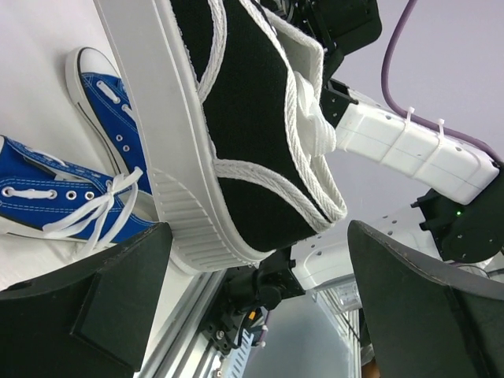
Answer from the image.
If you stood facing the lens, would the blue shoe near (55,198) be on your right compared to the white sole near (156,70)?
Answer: yes
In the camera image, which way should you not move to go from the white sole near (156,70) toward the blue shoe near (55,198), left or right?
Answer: right
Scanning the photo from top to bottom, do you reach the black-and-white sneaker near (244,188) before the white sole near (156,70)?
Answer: no
